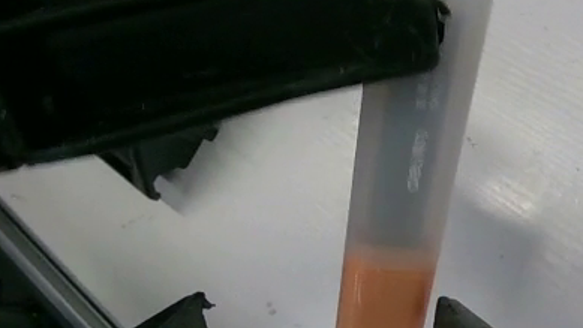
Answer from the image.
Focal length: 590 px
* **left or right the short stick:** right
